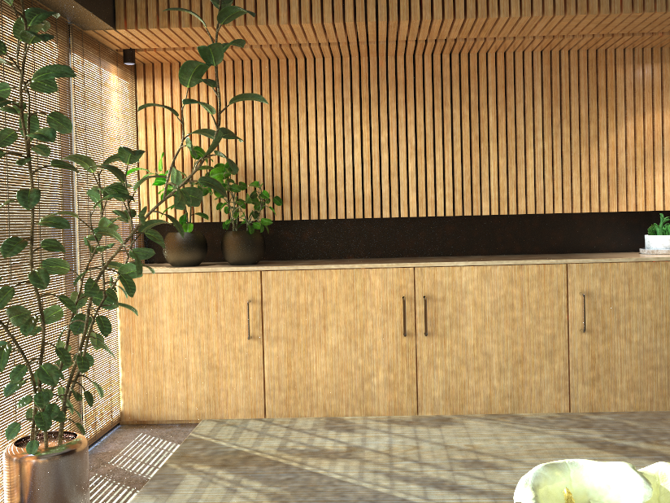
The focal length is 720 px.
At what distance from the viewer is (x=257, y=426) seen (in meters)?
2.52

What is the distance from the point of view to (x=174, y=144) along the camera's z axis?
254 inches

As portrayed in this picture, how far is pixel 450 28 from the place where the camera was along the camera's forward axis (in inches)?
220

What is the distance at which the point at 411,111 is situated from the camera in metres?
6.32

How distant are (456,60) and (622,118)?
5.05 ft

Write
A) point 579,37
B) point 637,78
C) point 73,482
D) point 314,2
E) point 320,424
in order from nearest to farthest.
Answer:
point 320,424 < point 73,482 < point 314,2 < point 579,37 < point 637,78

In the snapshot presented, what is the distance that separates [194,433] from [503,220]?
4607 mm

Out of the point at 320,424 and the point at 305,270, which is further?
the point at 305,270

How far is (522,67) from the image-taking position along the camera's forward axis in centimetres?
624

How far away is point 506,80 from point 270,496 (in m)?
5.18

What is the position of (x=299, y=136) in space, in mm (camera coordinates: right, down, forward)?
(-313, -1021, 6388)

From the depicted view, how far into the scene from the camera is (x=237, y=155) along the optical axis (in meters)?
6.64

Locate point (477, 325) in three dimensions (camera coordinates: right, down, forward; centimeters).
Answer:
(115, 59, 576)

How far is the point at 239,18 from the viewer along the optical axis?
5.24 meters

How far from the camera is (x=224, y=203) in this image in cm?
610

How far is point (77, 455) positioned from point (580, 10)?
173 inches

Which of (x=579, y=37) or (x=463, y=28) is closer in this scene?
(x=463, y=28)

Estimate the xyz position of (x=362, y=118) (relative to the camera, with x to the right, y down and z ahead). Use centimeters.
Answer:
(25, -121, 655)

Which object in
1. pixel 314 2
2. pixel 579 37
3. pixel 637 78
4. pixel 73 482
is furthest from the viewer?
pixel 637 78

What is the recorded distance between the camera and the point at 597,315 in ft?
18.7

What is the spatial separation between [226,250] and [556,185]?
9.57 feet

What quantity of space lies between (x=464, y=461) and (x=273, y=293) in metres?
3.89
